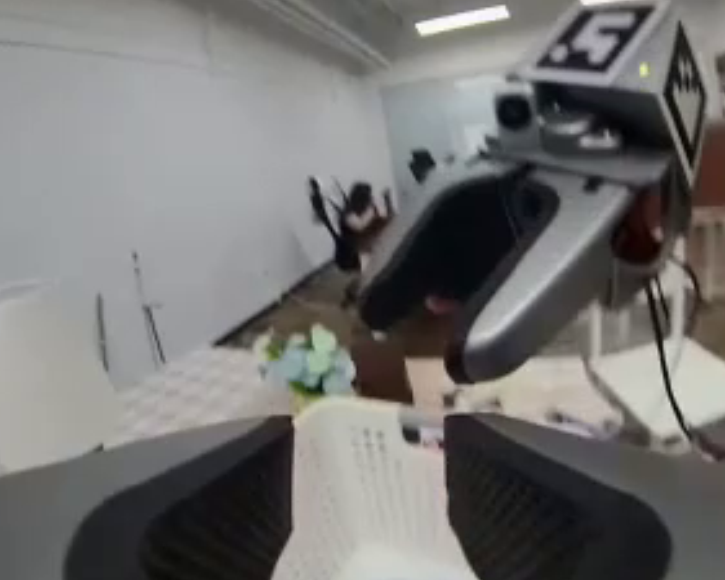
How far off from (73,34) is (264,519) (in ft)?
7.867

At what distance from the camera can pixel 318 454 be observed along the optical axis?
362 millimetres

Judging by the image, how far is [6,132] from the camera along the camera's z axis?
1243 millimetres

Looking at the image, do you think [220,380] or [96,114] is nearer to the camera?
[220,380]

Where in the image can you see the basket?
(357,480)

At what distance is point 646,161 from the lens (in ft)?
0.445

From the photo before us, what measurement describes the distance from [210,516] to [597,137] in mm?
190

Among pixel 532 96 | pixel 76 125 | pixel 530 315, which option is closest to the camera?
pixel 530 315

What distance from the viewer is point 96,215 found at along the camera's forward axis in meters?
1.716

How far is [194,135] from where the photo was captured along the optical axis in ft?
7.468

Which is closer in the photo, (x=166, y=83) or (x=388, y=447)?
(x=388, y=447)

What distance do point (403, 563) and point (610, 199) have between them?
41.7 cm

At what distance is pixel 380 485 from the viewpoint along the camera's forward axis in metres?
0.369

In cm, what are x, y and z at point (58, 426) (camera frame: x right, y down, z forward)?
(-30.0, 14.6, 32.6)

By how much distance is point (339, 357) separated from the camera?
0.619 metres

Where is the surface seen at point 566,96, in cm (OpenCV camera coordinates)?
(10.0, -9.2, 16.4)

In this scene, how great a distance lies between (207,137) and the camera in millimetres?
2380

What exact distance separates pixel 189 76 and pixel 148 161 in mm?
708
